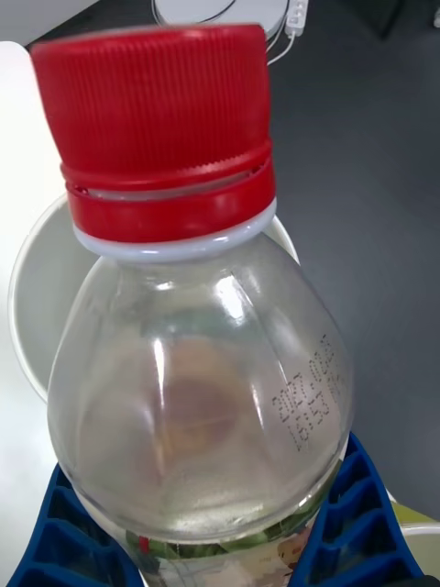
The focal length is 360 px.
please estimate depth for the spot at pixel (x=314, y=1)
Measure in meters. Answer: 1.55 meters.
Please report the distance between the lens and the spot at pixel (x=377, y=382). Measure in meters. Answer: 1.15 meters.
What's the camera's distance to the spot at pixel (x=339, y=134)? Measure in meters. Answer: 1.38 meters.
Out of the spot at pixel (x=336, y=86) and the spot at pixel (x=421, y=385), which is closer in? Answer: The spot at pixel (x=421, y=385).
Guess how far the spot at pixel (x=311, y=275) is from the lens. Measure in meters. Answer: 1.25 meters.
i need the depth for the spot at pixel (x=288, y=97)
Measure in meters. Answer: 1.42 meters.
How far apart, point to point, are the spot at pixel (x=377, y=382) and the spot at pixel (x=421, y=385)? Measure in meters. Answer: 0.14 meters.
